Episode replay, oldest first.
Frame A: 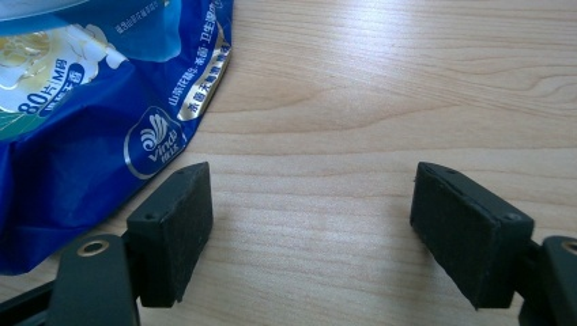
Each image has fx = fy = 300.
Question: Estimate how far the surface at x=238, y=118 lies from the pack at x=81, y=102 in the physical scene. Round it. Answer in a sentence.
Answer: It comes to 2 in.

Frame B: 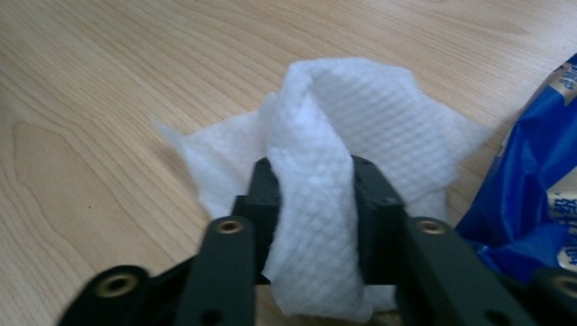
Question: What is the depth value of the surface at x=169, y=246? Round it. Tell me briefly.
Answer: Depth: 4 in.

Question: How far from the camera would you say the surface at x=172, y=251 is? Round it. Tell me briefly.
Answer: About 4 in.

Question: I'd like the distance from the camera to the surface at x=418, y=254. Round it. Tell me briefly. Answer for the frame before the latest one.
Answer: About 4 in.

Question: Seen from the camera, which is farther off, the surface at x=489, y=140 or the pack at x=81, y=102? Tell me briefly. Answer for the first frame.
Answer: Looks like the surface at x=489, y=140.

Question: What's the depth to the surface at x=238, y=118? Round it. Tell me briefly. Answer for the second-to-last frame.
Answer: About 5 in.

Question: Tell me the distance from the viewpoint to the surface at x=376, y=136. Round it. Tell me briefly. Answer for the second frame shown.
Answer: Close to 4 in.

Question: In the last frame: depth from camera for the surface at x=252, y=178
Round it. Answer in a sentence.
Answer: The camera is 3 in from the surface at x=252, y=178.

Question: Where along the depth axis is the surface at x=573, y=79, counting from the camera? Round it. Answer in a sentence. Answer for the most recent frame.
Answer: That's 4 in.

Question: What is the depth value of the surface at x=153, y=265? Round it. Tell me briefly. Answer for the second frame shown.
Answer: 4 in, roughly.

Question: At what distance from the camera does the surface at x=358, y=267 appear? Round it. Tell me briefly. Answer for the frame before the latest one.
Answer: Roughly 4 in.

